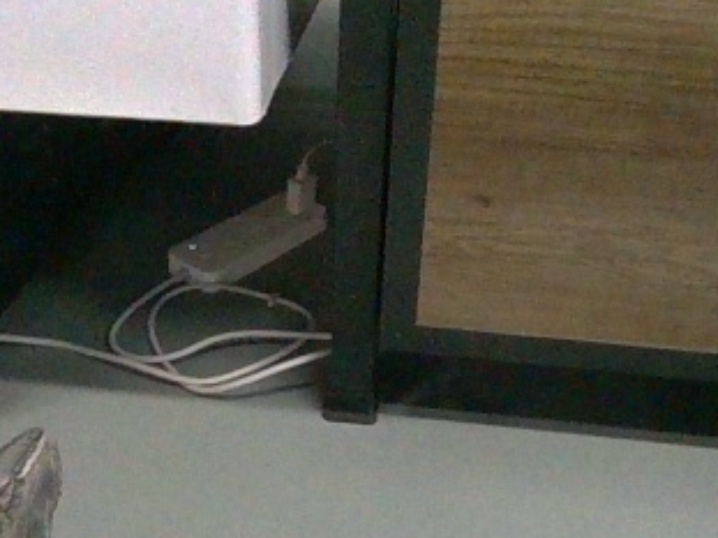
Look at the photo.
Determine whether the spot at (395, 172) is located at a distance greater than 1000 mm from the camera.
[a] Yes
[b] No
[b]
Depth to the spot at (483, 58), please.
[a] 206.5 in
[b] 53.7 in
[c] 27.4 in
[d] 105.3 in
[c]
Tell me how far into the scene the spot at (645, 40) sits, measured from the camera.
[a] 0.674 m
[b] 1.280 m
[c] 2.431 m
[a]
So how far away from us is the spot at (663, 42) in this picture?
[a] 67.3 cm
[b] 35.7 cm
[a]
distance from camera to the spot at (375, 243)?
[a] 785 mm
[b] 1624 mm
[a]
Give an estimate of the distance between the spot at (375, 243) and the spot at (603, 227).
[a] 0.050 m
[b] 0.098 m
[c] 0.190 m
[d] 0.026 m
[c]
